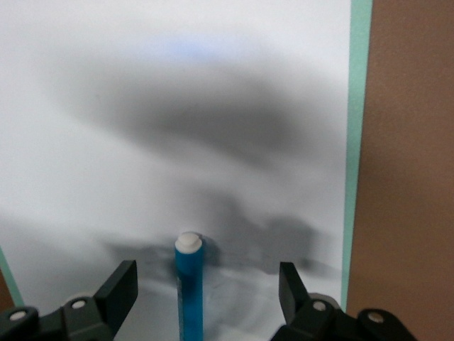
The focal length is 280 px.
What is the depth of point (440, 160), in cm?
14.6
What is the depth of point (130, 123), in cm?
14.4
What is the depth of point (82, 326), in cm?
9.6
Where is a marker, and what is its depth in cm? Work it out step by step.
Location: (189, 298)
Endpoints: (177, 286), (202, 286)
Size in the image = 202 − 177 = 25 px
Real size ≈ 1.5 cm
Depth = focal length × real size / size in the image = 280 × 1.5 / 25 = 16.8 cm
